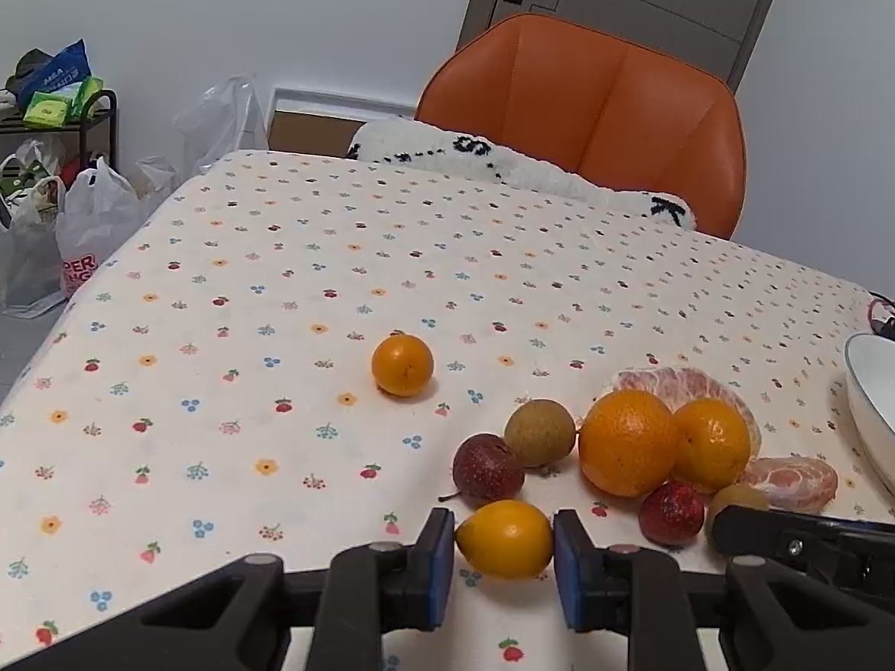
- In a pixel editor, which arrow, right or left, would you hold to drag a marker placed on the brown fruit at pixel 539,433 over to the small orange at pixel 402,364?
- left
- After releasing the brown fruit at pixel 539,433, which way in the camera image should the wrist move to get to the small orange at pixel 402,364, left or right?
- left
